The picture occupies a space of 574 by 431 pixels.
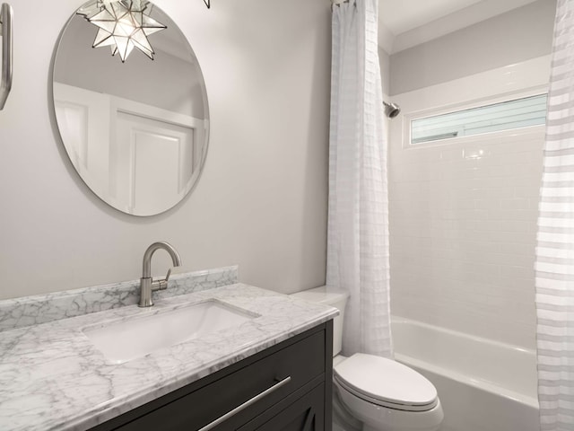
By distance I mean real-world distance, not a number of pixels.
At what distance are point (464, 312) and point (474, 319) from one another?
0.25 ft

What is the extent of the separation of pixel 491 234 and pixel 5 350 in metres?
2.52

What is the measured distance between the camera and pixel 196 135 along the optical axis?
4.09 ft

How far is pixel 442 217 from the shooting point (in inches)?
92.7

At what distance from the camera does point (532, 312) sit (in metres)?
1.98

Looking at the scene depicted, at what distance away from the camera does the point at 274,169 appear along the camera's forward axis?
5.18ft

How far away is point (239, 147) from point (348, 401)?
124 centimetres

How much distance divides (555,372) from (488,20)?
2.24 metres

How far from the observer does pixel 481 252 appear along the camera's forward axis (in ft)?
7.14

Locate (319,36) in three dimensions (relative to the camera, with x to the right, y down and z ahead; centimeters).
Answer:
(20, -107, 183)

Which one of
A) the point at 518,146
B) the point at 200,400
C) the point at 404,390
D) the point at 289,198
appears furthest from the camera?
the point at 518,146

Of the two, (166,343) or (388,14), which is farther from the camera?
(388,14)

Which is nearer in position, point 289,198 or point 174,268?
point 174,268

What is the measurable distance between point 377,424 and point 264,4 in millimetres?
1987

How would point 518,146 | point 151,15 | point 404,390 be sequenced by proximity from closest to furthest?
point 151,15 → point 404,390 → point 518,146

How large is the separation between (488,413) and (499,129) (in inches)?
69.6

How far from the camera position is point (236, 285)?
1.34 metres

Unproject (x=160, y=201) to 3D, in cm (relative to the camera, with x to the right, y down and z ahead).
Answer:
(-47, -5, 114)

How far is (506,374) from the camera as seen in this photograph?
2000 millimetres

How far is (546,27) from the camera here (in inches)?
76.5

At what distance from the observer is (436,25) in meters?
2.33

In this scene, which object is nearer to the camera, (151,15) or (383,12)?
(151,15)

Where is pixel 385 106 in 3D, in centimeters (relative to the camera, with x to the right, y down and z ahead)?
(81, -90, 252)
